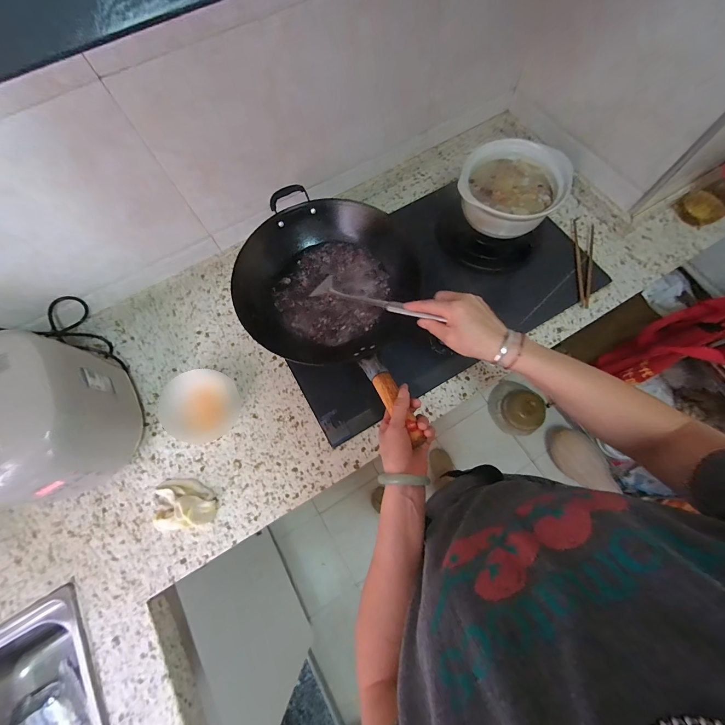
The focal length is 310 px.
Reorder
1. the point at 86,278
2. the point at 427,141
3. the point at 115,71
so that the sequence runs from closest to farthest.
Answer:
the point at 115,71 < the point at 86,278 < the point at 427,141

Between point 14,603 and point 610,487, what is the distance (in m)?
1.67

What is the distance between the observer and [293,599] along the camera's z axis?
114.6cm

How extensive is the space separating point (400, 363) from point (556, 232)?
51.2 centimetres

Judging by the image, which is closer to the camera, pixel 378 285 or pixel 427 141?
pixel 378 285

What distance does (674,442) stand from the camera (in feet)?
1.07

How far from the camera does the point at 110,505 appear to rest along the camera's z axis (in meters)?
0.61

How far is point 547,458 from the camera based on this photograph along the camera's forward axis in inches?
51.09

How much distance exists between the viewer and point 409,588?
0.35m

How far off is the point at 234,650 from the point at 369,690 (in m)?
1.00

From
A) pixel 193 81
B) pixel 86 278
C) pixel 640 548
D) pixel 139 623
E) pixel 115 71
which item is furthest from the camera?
pixel 86 278

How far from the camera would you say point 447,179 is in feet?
2.76

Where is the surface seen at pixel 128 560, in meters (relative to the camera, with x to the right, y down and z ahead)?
(-0.437, 0.372, 0.580)

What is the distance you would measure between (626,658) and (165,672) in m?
0.69

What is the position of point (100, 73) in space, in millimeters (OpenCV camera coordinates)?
(-351, -387, 414)

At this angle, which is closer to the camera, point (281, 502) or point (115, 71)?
point (115, 71)

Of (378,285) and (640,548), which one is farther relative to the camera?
(378,285)

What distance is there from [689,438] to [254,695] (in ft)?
4.38

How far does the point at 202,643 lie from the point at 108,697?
55.0 centimetres

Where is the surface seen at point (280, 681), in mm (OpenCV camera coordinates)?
(-269, 1043, 1012)

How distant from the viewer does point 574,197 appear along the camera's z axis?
0.79m

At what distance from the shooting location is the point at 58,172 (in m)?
0.47

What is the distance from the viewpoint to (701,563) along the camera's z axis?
193mm
